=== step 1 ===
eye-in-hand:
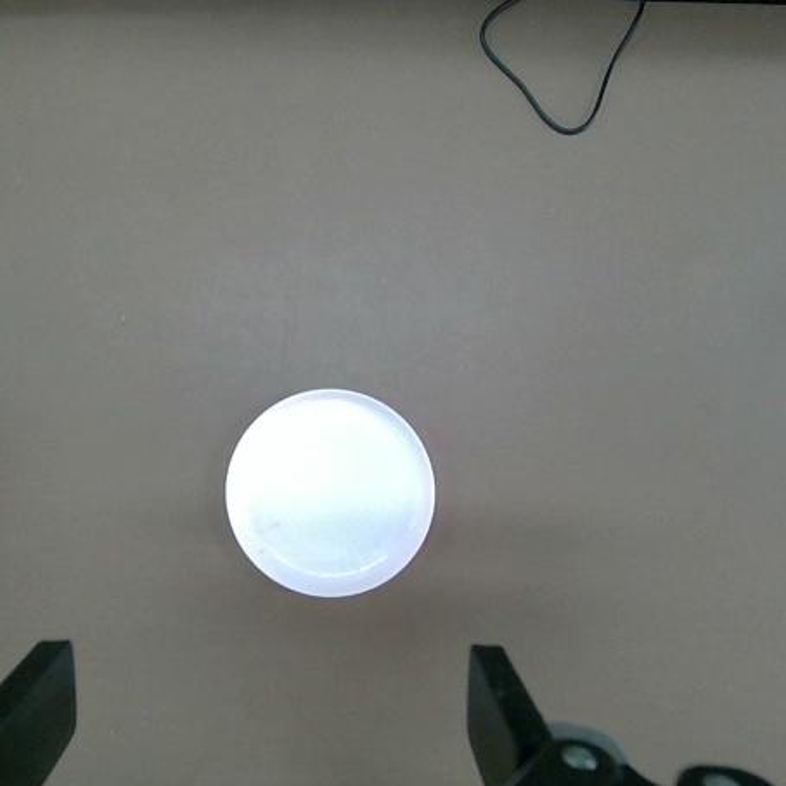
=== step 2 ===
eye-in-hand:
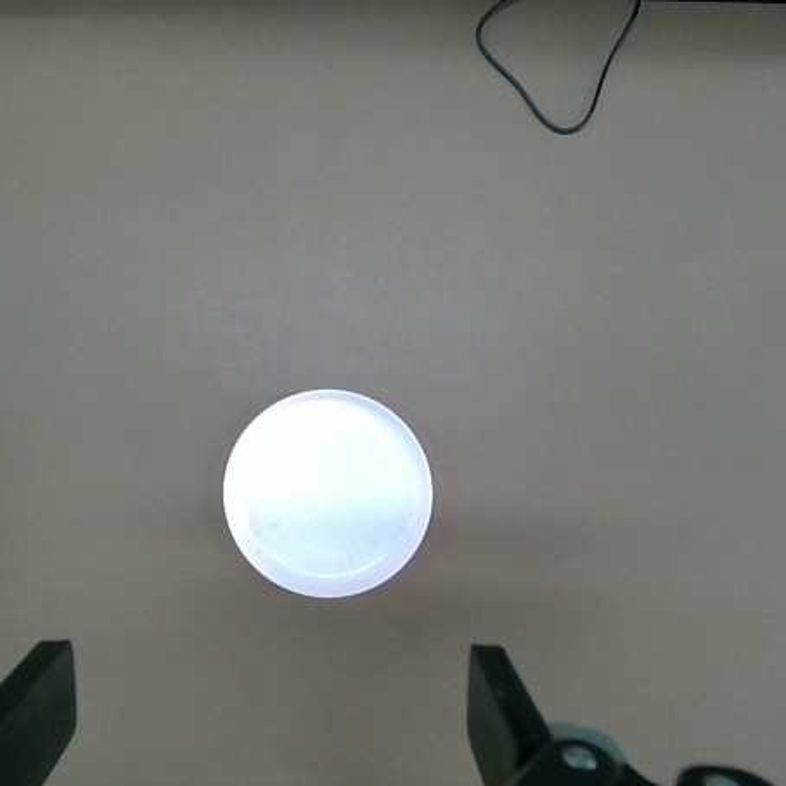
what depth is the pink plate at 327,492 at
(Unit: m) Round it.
0.61 m
